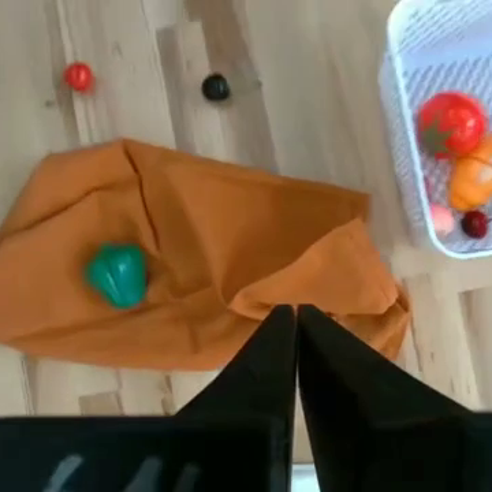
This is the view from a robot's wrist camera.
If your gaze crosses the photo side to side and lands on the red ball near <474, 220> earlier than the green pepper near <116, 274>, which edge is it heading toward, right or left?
Left.

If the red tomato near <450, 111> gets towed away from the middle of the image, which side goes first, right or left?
Right.

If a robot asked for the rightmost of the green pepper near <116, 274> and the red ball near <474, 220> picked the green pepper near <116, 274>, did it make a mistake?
Yes.

